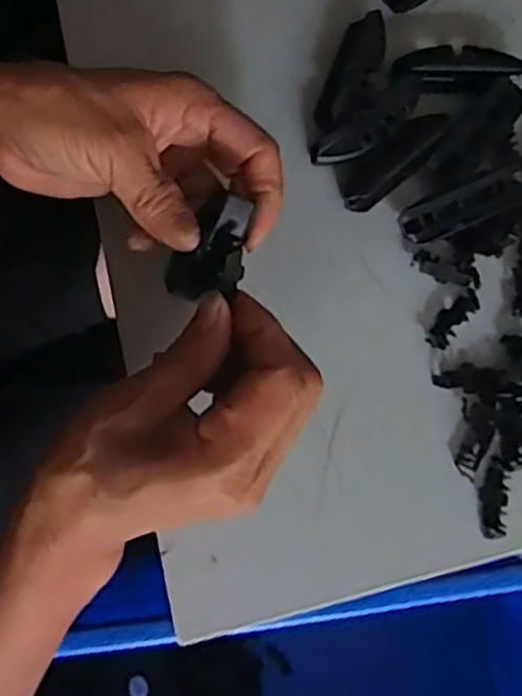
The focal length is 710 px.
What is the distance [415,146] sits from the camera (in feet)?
1.183

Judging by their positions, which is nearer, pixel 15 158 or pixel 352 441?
pixel 15 158

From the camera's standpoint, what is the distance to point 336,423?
372mm

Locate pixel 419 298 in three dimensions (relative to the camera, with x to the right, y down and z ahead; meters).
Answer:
(0.081, -0.029, 0.380)

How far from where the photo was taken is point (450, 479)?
1.231ft

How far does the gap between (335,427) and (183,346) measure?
115 millimetres

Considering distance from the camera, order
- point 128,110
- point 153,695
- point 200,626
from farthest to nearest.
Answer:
point 153,695 > point 200,626 > point 128,110

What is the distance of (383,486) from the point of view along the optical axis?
1.219ft

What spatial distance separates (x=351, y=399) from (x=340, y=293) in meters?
0.052

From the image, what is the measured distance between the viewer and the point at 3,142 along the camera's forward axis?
274 millimetres

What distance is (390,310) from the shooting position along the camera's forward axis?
14.90 inches

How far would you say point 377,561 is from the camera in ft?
1.216

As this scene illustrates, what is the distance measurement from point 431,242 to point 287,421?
0.476ft

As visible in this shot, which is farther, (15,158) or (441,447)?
(441,447)

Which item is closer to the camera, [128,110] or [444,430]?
[128,110]

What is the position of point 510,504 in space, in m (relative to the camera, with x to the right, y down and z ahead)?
(0.116, 0.067, 0.378)

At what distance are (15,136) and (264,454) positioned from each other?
6.04 inches

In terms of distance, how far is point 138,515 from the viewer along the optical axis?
0.275 metres

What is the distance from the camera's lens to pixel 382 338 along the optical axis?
0.377 metres

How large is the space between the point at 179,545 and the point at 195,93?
20.7 cm

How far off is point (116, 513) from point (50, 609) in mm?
59

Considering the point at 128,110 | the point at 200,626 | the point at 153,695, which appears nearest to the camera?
the point at 128,110

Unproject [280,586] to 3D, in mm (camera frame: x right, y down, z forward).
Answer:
(7, 101, 363)
